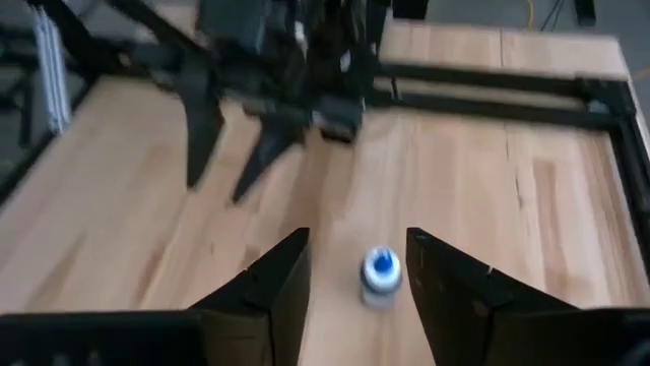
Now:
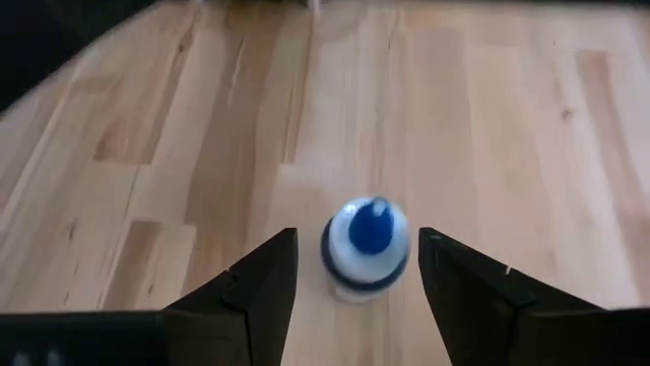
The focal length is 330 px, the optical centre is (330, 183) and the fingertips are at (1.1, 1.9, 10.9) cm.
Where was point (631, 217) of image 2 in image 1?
[555, 273]
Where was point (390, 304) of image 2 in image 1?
[394, 310]
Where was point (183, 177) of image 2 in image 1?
[276, 223]
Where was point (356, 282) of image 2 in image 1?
[375, 286]
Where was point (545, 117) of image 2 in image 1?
[507, 203]
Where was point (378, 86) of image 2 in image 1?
[398, 174]
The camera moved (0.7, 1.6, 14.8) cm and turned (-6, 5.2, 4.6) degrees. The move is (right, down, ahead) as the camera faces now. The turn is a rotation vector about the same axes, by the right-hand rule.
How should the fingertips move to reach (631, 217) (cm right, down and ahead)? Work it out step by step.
Match in image 1: (555, 273)
Lens distortion: small
With the camera's turn undone = (555, 273) rotated by (6, -5.2, -4.6) degrees = (514, 217)
Disparity in x = 514 - 631 = -117 px
Pixels from centre = 514 - 330 = 184 px
Depth = (focal length * move right - pixels from centre * move ahead) / disparity = (330 * 0.7 - 184 * 14.8) / (-117) = (231 - 2723.2) / (-117) = -2492.2 / (-117) = 21.3 cm
Right of the camera: about 19.7 cm
Down from the camera: about 2.2 cm
Offset = (right, down, depth) - fingertips = (19.7, 2.2, 21.3) - (1.1, 1.9, 10.9) = (18.6, 0.3, 10.4) cm
Between the fingers? no
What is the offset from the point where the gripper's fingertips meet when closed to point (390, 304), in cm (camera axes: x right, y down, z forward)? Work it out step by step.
Match in image 1: (394, 310)
Lens distortion: small
With the camera's turn undone = (394, 310) rotated by (6, -5.2, -4.6) degrees = (370, 266)
Disparity in y = 266 - 304 = -38 px
Pixels from centre = 266 - 183 = 83 px
Depth = (focal length * move down - pixels from centre * move ahead) / disparity = (330 * 1.6 - 83 * 14.8) / (-38) = (528 - 1228.4) / (-38) = -700.4 / (-38) = 18.4 cm
Right of the camera = (x - centre x) * depth / focal length = (390 - 330) * 18.4 / 330 = 3.3 cm
Down from the camera = (y - centre y) * depth / focal length = (304 - 183) * 18.4 / 330 = 6.7 cm
Offset = (right, down, depth) - fingertips = (3.3, 6.7, 18.4) - (1.1, 1.9, 10.9) = (2.2, 4.8, 7.5) cm
Between the fingers? no
